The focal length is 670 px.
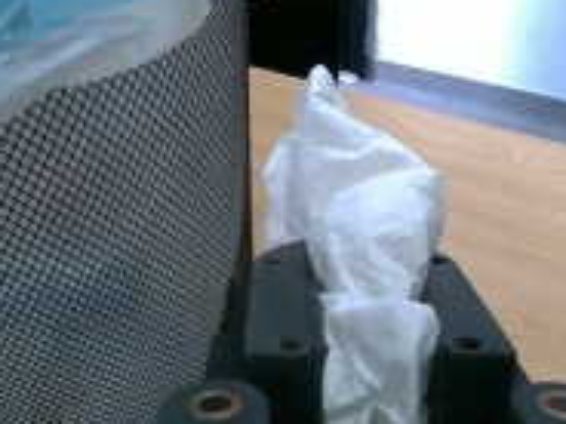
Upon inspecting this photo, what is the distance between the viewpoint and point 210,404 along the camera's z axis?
7.2cm

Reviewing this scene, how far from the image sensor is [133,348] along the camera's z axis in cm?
26.3

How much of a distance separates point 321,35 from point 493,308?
4.571 ft

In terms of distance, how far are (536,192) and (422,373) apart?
449 mm

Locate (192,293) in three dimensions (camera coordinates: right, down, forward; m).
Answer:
(-0.037, 0.034, 0.273)

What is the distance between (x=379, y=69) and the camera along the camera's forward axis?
2054 mm

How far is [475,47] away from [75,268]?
1.787m

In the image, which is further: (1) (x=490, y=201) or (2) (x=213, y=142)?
(1) (x=490, y=201)

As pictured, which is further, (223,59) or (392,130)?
(392,130)

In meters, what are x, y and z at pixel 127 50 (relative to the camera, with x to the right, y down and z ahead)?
(-0.036, -0.037, 0.158)

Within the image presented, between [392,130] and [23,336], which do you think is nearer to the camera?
[23,336]

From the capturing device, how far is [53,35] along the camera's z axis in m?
0.152

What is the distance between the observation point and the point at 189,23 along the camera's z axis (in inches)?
6.07

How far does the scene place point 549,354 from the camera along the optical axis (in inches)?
14.14

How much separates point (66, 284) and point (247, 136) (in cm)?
9.6

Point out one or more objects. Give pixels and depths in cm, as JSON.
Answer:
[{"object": "tissue", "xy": [364, 293], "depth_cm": 8.9}]

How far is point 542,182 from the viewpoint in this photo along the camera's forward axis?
1.655 feet

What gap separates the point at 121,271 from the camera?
9.42 inches
